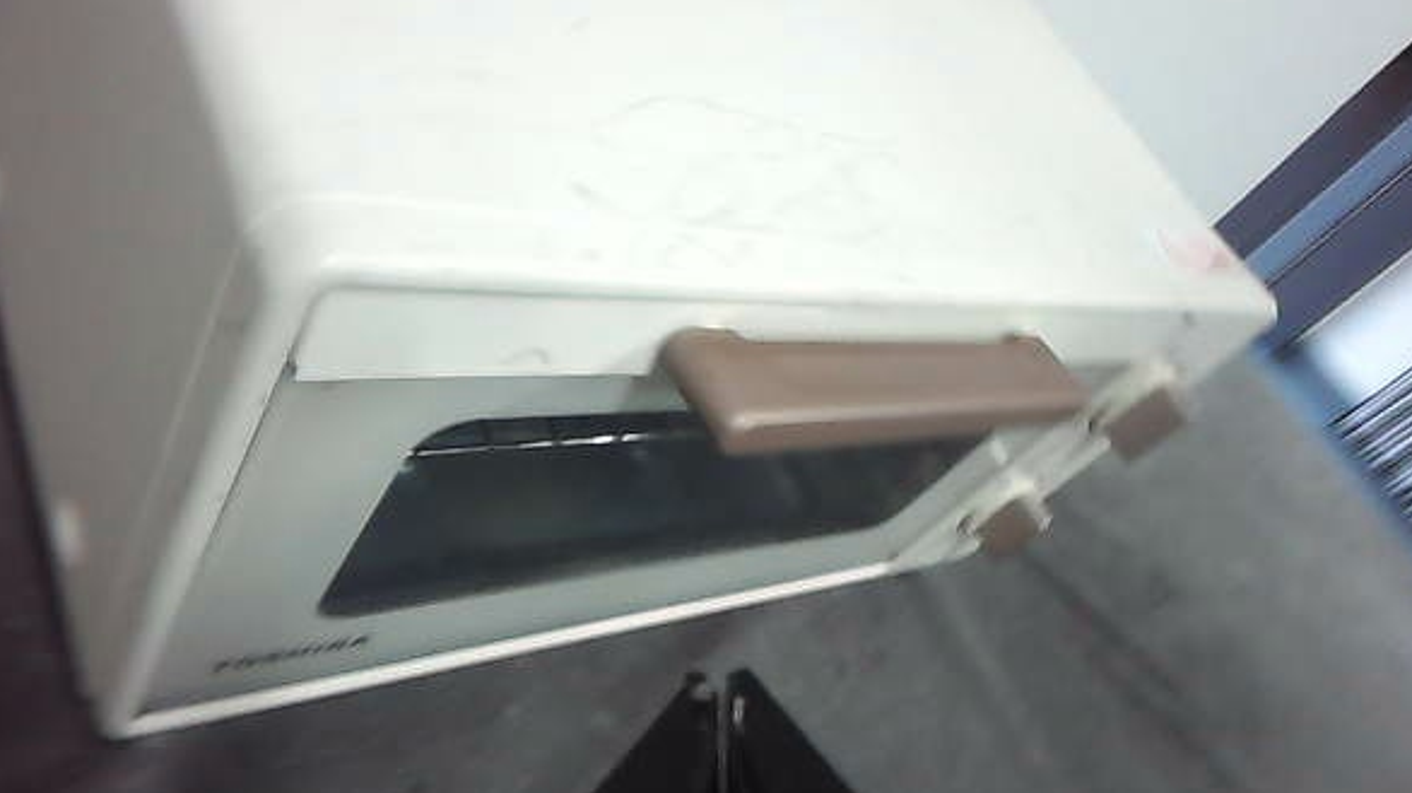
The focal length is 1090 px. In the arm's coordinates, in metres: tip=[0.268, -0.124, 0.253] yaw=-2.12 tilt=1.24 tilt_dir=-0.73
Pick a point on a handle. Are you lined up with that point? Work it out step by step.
Handle: pixel (875, 384)
Spot straight below the gripper: below the picture
Error right in the picture: about 0.054 m
Error up in the picture: about 0.124 m
Picture right, in the arm's axes = (cos(yaw), sin(yaw)) = (cos(-2.12), sin(-2.12)) = (-0.522, -0.853)
Picture up, in the arm's axes = (-sin(yaw), cos(yaw)) = (0.853, -0.522)
Move = error right * picture right + error up * picture up = 0.054 * (-0.522, -0.853) + 0.124 * (0.853, -0.522) = (0.078, -0.111) m
Target = tip + move = (0.268, -0.124) + (0.078, -0.111) = (0.346, -0.235) m
Length of the move = sqrt(0.078^2 + (-0.111)^2) = 0.136 m
Lined up (within 0.02 m)? 0.136 >= 0.02, so no
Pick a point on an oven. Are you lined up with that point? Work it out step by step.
Oven: pixel (661, 131)
Spot straight below the gripper: below the picture
Error right in the picture: about -0.011 m
Error up in the picture: about 0.152 m
Picture right, in the arm's axes = (cos(yaw), sin(yaw)) = (cos(-2.12), sin(-2.12)) = (-0.522, -0.853)
Picture up, in the arm's axes = (-sin(yaw), cos(yaw)) = (0.853, -0.522)
Move = error right * picture right + error up * picture up = -0.011 * (-0.522, -0.853) + 0.152 * (0.853, -0.522) = (0.135, -0.070) m
Target = tip + move = (0.268, -0.124) + (0.135, -0.070) = (0.403, -0.194) m
Length of the move = sqrt(0.135^2 + (-0.070)^2) = 0.152 m
Lined up (within 0.02 m)? 0.152 >= 0.02, so no
